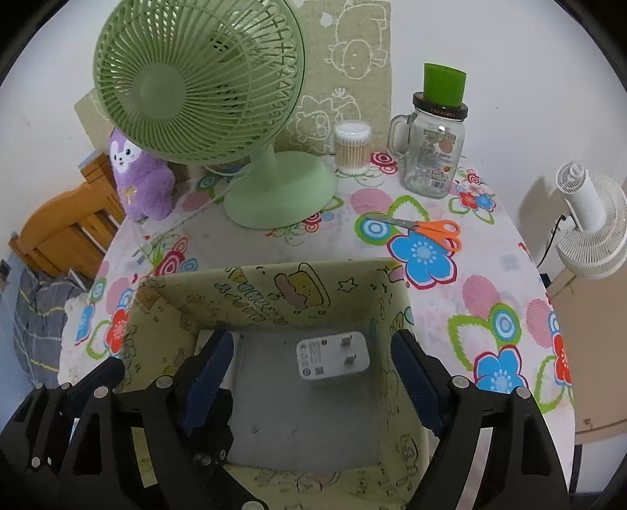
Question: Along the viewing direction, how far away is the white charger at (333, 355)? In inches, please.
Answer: 6.0 in.

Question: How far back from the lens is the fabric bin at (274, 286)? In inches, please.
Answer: Roughly 6.5 in.

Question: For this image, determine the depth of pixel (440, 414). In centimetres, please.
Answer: Pixel (440, 414) sits about 6.0 cm away.

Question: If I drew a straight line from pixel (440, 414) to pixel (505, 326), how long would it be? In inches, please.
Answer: Around 8.7 in.

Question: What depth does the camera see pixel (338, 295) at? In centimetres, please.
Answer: 17.0 cm.

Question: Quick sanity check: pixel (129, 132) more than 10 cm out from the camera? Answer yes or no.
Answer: yes

